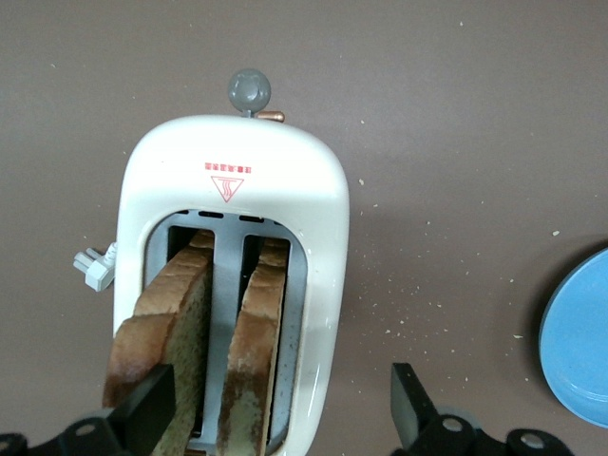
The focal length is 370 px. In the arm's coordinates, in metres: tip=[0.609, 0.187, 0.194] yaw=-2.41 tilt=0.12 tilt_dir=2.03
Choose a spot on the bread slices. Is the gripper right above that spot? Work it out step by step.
Bread slices: pixel (256, 351)
Going straight down, the gripper lands at: (291, 328)
Offset right in the image ≈ -0.009 m
Offset up in the image ≈ 0.019 m, after correcting for the viewing angle (in raw pixels, the point is below the landing spot)
Image right, in the arm's axes = (cos(yaw), sin(yaw)) = (cos(-2.41), sin(-2.41)) = (-0.744, -0.668)
Image up, in the arm's axes = (-sin(yaw), cos(yaw)) = (0.668, -0.744)
Move = offset right * image right + offset up * image up = -0.009 * (-0.744, -0.668) + 0.019 * (0.668, -0.744) = (0.019, -0.008) m
Goal = tip + move = (0.609, 0.187) + (0.019, -0.008) = (0.628, 0.179) m
Distance to move = sqrt(0.019^2 + (-0.008)^2) = 0.021 m
Lined up (within 0.02 m)? 0.021 >= 0.02, so no
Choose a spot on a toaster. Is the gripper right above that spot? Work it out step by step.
Toaster: pixel (237, 151)
Going straight down, the gripper lands at: (291, 328)
Offset right in the image ≈ -0.025 m
Offset up in the image ≈ 0.096 m
Image right, in the arm's axes = (cos(yaw), sin(yaw)) = (cos(-2.41), sin(-2.41)) = (-0.744, -0.668)
Image up, in the arm's axes = (-sin(yaw), cos(yaw)) = (0.668, -0.744)
Move = offset right * image right + offset up * image up = -0.025 * (-0.744, -0.668) + 0.096 * (0.668, -0.744) = (0.083, -0.055) m
Goal = tip + move = (0.609, 0.187) + (0.083, -0.055) = (0.692, 0.132) m
Distance to move = sqrt(0.083^2 + (-0.055)^2) = 0.100 m
Lined up (within 0.02 m)? 0.100 >= 0.02, so no
